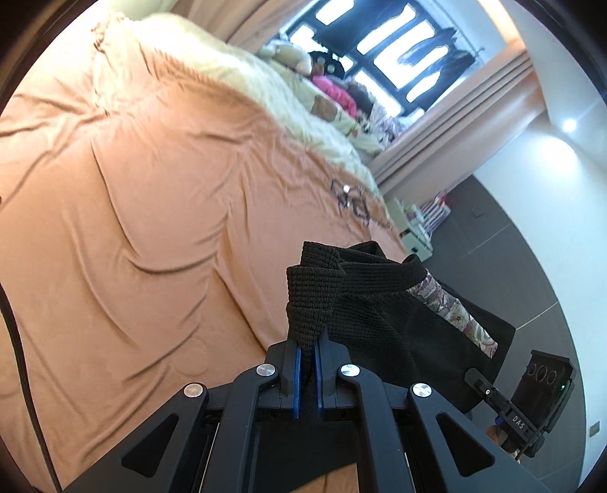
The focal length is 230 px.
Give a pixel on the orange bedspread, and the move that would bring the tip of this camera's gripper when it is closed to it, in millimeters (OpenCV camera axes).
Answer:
(133,228), offset (-253, -84, 141)

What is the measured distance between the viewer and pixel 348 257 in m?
0.13

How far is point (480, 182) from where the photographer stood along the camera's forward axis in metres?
1.42

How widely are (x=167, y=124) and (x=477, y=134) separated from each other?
175.1cm

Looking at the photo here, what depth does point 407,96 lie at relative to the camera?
159.6cm

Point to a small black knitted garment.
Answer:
(379, 303)

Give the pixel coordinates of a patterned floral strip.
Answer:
(455, 315)

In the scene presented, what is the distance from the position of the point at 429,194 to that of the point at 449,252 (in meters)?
0.47

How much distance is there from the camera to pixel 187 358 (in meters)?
0.25

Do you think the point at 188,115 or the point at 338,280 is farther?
the point at 188,115

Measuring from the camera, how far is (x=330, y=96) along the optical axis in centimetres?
126.5

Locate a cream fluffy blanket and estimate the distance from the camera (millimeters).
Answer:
[266,91], 741 millimeters

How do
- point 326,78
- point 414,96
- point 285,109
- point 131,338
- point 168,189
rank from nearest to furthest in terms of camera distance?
1. point 131,338
2. point 168,189
3. point 285,109
4. point 326,78
5. point 414,96

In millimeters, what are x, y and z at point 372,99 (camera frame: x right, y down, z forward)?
(480, -1161, 1322)

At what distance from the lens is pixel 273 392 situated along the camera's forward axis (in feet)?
0.23

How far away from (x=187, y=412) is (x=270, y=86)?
1.09 meters

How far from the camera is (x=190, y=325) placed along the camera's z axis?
274 mm

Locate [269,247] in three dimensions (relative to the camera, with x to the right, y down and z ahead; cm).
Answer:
(-7.1, -2.8, 46.3)

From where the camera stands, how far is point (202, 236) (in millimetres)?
362

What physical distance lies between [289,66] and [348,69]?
92.5cm

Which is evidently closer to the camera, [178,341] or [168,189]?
[178,341]
